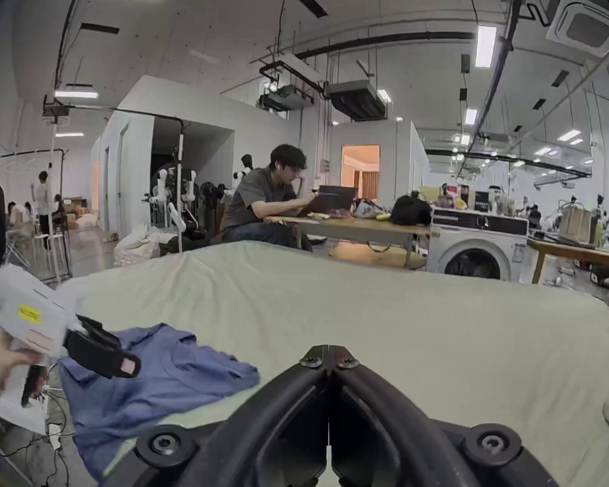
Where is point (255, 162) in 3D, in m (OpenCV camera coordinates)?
(-1.210, -1.959, 5.429)

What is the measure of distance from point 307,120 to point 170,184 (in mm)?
4575

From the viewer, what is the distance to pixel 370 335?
486 mm

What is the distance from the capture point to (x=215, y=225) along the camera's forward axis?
15.955 ft

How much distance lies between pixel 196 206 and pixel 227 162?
3.978 ft

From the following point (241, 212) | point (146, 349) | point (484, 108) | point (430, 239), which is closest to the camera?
point (146, 349)

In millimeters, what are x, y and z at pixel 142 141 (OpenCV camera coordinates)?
(-2891, -1782, 3298)

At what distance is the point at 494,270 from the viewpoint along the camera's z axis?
1058 mm

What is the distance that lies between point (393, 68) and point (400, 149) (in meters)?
2.80

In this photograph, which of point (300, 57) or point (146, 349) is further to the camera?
point (300, 57)

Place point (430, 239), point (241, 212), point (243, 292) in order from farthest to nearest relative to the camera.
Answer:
point (241, 212) > point (430, 239) > point (243, 292)

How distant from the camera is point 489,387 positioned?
0.27 meters

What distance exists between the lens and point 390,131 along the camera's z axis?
221.67 inches

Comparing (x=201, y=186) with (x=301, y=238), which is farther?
(x=201, y=186)

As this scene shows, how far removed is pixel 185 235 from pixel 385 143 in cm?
538.6

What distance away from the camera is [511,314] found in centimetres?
50.5

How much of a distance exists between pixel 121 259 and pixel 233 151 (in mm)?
3317

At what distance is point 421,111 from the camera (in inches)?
246.35

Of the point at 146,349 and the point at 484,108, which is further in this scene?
the point at 484,108

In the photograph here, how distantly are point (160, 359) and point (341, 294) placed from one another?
0.53m

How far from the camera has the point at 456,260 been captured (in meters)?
1.18

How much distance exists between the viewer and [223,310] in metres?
0.57

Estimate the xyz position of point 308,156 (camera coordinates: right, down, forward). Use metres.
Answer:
(0.092, -2.413, 6.276)
